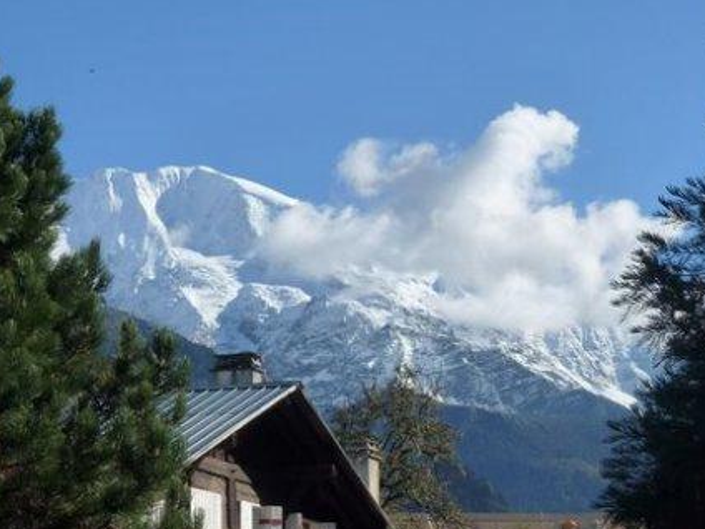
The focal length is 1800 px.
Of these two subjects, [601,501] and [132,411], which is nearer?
[132,411]

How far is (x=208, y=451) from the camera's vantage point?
26.1m

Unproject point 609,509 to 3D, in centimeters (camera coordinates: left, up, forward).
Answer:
(-314, -299, 2191)

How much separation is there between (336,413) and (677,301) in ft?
140

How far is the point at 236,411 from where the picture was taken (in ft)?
89.6

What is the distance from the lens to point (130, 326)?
15.8 meters

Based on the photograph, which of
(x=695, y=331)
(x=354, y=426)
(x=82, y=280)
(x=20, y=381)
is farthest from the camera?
(x=354, y=426)

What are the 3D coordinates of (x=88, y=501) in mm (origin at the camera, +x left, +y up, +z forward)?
(1941, -1745, 13290)

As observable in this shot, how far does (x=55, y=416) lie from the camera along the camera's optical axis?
13.4 meters

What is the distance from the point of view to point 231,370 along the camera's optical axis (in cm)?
3328

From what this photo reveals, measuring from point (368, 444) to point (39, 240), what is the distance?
784 inches

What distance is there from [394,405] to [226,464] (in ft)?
101

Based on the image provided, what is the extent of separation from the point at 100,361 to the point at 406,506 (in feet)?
144

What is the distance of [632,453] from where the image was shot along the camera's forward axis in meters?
22.1

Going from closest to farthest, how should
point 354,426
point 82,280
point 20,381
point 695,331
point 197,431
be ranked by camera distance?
point 20,381
point 82,280
point 695,331
point 197,431
point 354,426

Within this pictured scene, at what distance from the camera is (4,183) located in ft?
46.9

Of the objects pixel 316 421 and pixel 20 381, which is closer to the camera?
pixel 20 381

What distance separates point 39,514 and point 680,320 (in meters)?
8.88

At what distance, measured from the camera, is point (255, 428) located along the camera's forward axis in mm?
28952

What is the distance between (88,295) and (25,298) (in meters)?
1.52

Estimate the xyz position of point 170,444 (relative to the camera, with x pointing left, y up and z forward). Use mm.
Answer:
(1396, -1384, 13830)

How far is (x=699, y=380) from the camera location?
19723 millimetres

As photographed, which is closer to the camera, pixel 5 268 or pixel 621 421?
pixel 5 268
